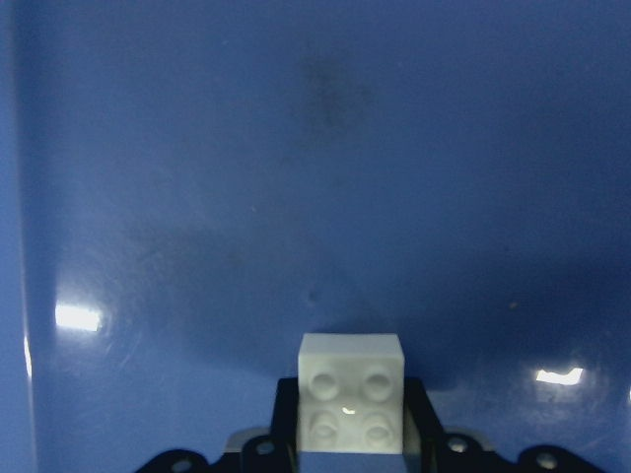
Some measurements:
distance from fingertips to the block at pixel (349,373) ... 1.1 in
